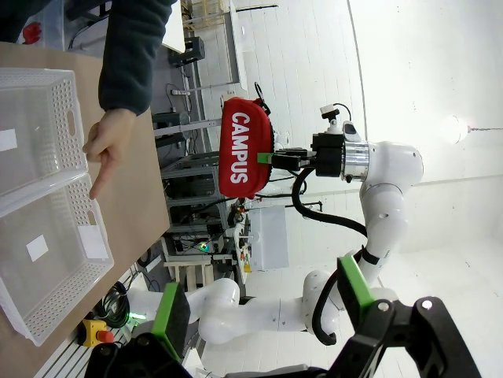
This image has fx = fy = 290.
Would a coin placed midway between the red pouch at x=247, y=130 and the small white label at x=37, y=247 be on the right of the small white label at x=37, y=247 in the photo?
yes

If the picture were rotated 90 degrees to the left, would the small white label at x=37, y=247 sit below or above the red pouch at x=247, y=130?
below

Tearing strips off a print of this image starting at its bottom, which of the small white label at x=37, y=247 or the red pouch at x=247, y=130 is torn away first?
the small white label

